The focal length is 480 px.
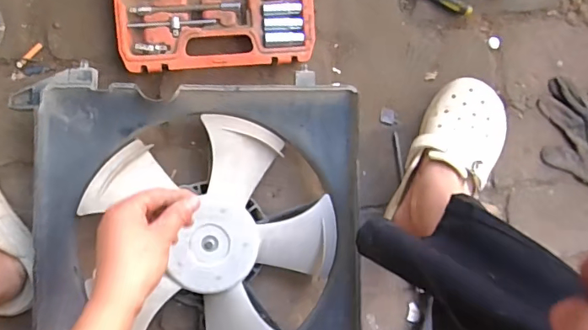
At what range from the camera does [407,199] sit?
1.968ft

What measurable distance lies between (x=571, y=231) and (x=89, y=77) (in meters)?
0.693

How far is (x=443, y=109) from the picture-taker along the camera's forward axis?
2.036 ft

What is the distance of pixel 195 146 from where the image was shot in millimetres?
641

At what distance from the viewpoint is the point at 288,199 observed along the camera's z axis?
2.124ft

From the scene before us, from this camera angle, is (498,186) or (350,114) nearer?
(350,114)

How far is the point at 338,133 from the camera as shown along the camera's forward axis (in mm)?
592

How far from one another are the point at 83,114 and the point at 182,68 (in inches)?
5.20

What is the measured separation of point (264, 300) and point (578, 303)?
1.732 feet

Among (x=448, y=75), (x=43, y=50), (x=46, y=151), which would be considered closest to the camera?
(x=46, y=151)

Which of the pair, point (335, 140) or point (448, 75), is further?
point (448, 75)

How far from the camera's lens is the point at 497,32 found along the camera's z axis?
0.685 metres

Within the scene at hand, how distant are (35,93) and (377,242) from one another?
40.8cm

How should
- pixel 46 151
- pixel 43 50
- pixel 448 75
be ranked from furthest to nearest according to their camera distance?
pixel 448 75 → pixel 43 50 → pixel 46 151

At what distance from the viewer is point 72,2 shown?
2.020 ft

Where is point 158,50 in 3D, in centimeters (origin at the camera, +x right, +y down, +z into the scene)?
(-17.2, -14.6, 60.6)

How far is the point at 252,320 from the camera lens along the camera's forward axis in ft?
1.929

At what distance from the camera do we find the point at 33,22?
23.83 inches

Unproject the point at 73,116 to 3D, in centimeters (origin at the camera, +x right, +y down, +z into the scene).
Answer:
(-25.7, -5.7, 55.9)

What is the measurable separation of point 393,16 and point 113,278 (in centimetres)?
50.3

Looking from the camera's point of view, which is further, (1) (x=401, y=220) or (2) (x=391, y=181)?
(2) (x=391, y=181)

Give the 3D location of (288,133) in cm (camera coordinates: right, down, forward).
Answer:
(-0.6, -4.0, 60.6)

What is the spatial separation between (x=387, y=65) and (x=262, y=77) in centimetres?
17.5
